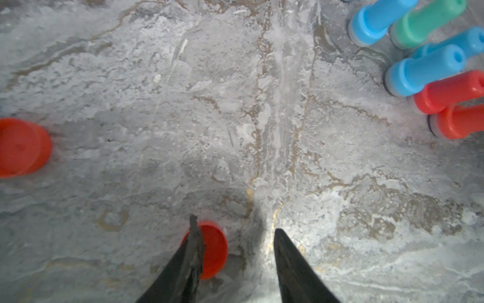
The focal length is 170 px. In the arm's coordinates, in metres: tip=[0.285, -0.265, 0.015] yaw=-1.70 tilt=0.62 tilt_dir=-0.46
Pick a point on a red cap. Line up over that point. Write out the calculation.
Red cap: pixel (213, 248)
Going straight down, the gripper lands at: (236, 234)
Gap right in the image ≈ -0.015 m
Gap up in the image ≈ -0.004 m
Image right, in the arm's axes = (cos(yaw), sin(yaw)) = (cos(-1.70), sin(-1.70)) = (-0.129, -0.992)
Image up, in the arm's axes = (-sin(yaw), cos(yaw)) = (0.992, -0.129)
Move = gap right × image right + gap up × image up = -0.015 × (-0.129, -0.992) + (-0.004) × (0.992, -0.129) = (-0.002, 0.015) m
Goal = tip + move = (0.285, -0.265) + (-0.002, 0.015) = (0.283, -0.250) m
Length of the move = √((-0.002)² + 0.015²) = 0.015 m
Lined up before moving (within 0.02 m)? 0.015 < 0.02, so yes
